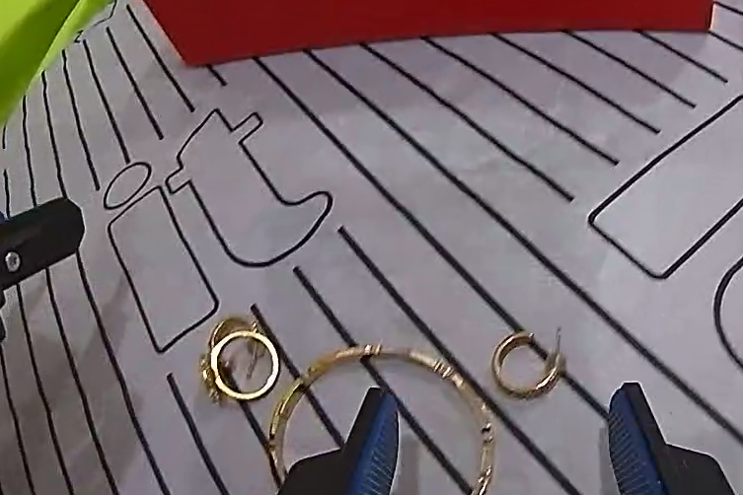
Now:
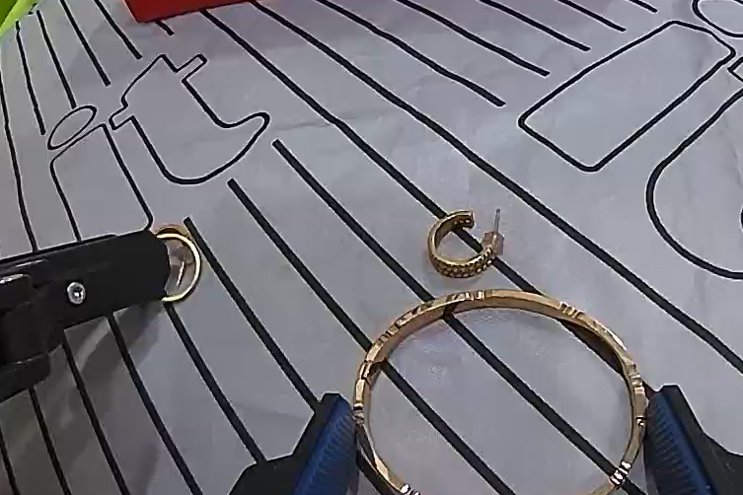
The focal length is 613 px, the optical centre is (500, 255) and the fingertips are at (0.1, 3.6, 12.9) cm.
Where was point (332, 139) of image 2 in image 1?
[398, 229]
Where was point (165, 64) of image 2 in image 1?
[220, 121]
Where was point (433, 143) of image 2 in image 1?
[502, 241]
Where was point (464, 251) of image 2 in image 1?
[531, 373]
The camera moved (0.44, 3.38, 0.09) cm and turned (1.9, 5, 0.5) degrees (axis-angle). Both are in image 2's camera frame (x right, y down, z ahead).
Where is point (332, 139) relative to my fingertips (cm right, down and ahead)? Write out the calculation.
Match in image 1: (398, 229)
Lens distortion: small
With the camera's turn undone = (398, 229) rotated by (-1.9, -5, -0.5) degrees = (342, 250)
Disparity in y = 250 - 139 = 111 px
Pixels from centre = 250 - 255 = -5 px
Depth = (focal length * move down - pixels from centre * move ahead) / disparity = (613 * 3.38 - (-5) * 0.09) / 111 = (2071.94 - (-0.45)) / 111 = 2072.39 / 111 = 18.7 cm
Right of the camera ~ -5.3 cm
Down from the camera ~ -3.7 cm
Offset = (right, down, depth) - fingertips = (-5.3, -3.7, 18.7) - (0.1, 3.6, 12.9) = (-5.4, -7.3, 5.8) cm
If I closed now, would that point be between the fingertips? no
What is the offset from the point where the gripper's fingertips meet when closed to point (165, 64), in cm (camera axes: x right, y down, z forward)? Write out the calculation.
Match in image 1: (220, 121)
Lens distortion: too large to triangulate
Depth ~ 22.2 cm
Right of the camera ~ -14.2 cm
Down from the camera ~ -8.1 cm
Offset = (right, down, depth) - fingertips = (-14.2, -8.1, 22.2) - (0.1, 3.6, 12.9) = (-14.3, -11.7, 9.3) cm
If I closed now, would that point be between the fingertips? no
